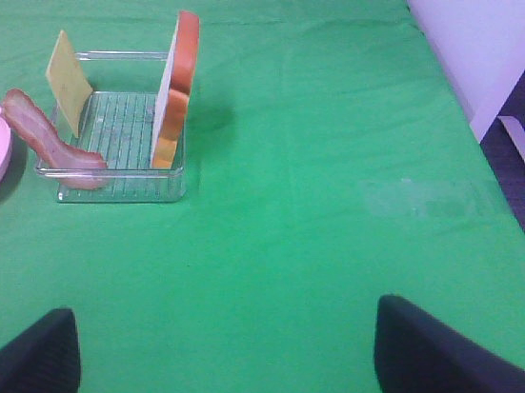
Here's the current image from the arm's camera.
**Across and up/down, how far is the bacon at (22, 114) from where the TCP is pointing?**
That's 16.6 cm to the left and 0.2 cm up.

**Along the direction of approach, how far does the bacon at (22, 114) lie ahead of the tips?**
Roughly 32.3 cm.

